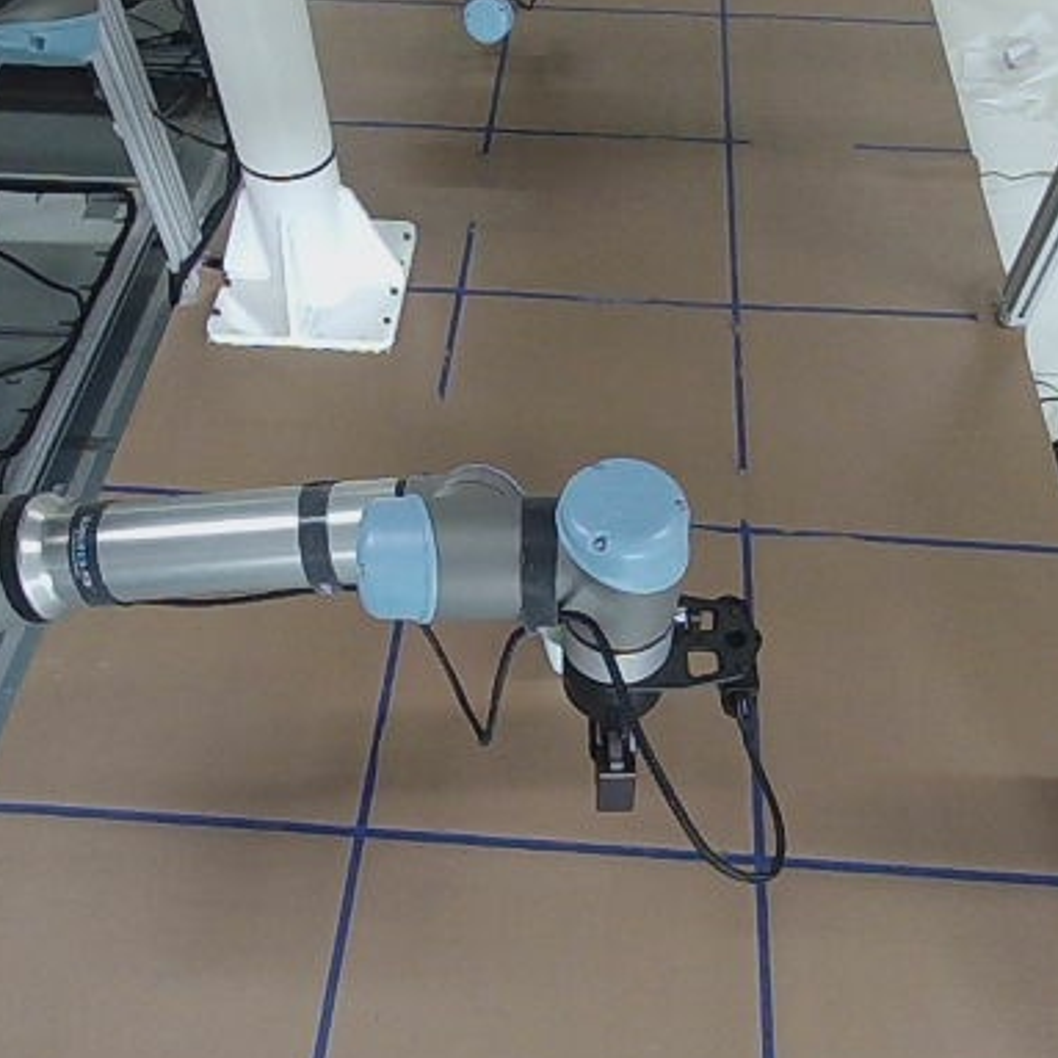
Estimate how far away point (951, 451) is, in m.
1.306
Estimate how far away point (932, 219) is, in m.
1.576
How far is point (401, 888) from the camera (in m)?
0.990
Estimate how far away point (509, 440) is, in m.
1.315
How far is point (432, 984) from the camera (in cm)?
93.8
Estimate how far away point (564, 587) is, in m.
0.586
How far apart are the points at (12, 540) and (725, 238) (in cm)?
115.4
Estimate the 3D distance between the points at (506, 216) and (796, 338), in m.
0.490
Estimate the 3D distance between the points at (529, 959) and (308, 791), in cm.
28.1
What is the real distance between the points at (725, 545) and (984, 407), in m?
0.428
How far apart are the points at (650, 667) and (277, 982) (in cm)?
52.8
